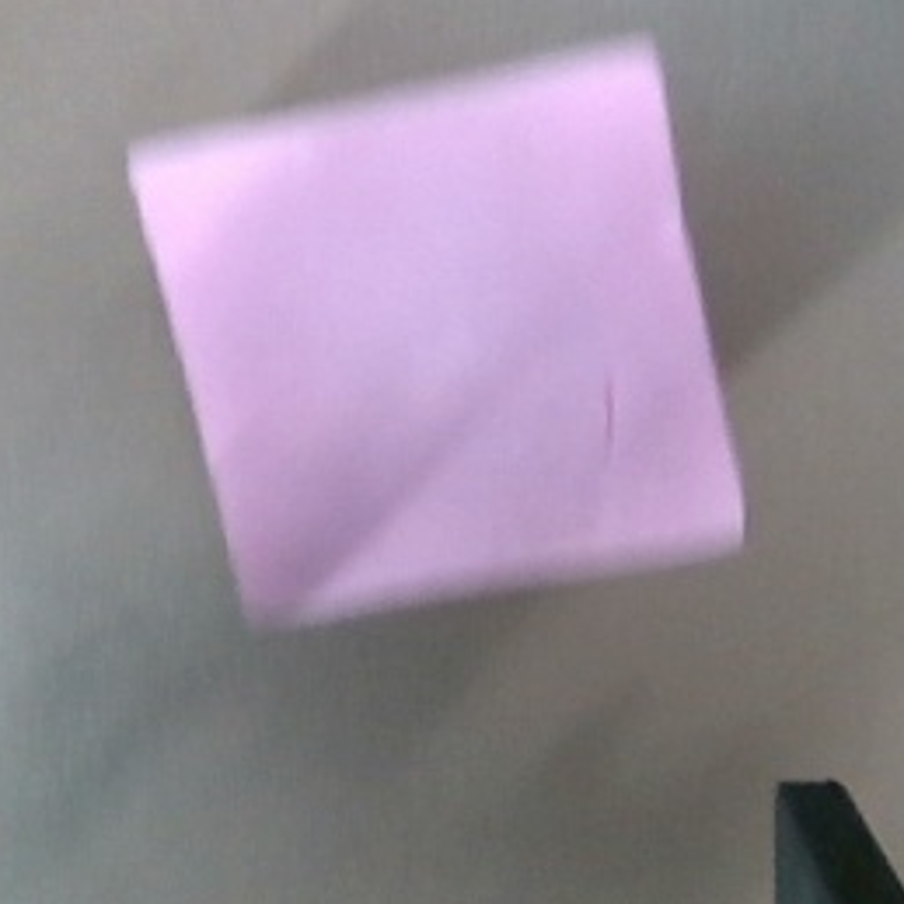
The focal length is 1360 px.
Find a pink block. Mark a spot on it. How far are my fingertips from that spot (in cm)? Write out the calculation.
Where the fingertips would meet: at (384, 804), depth ≈ 16.4 cm
Pink block: at (431, 287), depth ≈ 15.9 cm
Forward = object depth − fingertip depth = 15.9 − 16.4 = -0.5 cm
Right of the fingertips ≈ 0.6 cm
Down from the fingertips ≈ -6.3 cm
Distance = √(forward² + right² + down²) = √((-0.5)² + 0.6² + (-6.3)²) = 6.3 cm
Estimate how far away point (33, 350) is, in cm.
22.5
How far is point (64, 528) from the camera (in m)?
0.231
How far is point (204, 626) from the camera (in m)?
0.233
